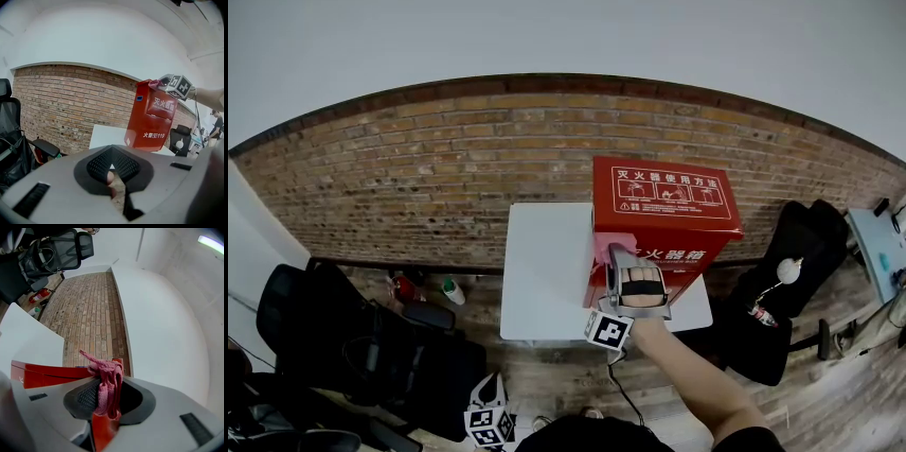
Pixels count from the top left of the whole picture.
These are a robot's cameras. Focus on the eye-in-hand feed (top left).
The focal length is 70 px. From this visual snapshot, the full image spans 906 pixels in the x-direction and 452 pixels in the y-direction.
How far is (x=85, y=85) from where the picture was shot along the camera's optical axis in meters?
0.764

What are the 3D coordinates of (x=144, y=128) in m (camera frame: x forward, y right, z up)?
(0.416, 0.221, -0.108)

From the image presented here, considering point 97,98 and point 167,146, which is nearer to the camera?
point 97,98

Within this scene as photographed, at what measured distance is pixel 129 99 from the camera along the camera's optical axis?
0.893 m

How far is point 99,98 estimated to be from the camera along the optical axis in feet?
2.701

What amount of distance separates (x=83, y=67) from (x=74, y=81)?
204 mm

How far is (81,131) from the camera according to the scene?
0.860 m

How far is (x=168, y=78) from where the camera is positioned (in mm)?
257

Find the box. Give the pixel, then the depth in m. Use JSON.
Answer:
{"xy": [152, 117], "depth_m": 0.411}

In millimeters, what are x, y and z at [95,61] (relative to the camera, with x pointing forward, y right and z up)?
(611, -173, 555)

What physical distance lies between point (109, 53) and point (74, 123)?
3.231 feet

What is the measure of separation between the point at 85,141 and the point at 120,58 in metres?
1.201

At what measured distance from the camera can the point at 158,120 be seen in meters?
0.421

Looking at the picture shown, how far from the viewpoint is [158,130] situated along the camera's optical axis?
43.5cm

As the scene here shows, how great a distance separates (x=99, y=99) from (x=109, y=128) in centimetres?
39.4

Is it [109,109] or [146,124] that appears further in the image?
[109,109]

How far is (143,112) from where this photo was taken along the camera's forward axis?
1.329ft
